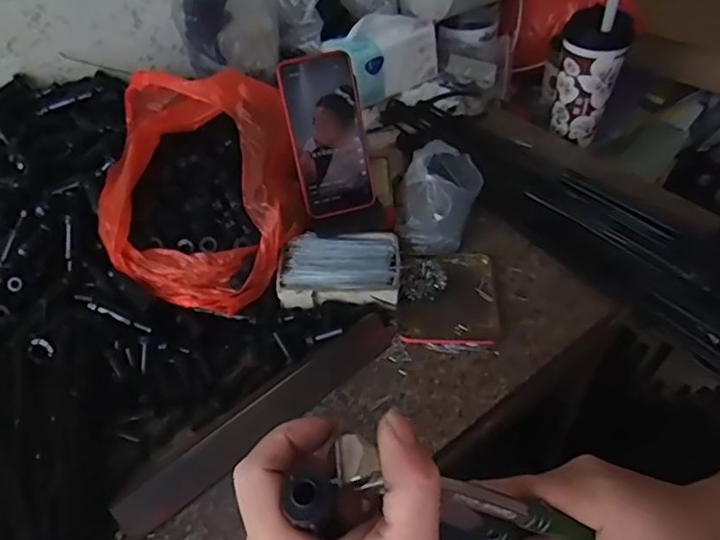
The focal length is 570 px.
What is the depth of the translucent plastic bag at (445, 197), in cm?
66.1
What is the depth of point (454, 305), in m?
0.595
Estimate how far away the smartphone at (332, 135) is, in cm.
59.8
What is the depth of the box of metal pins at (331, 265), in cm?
61.3
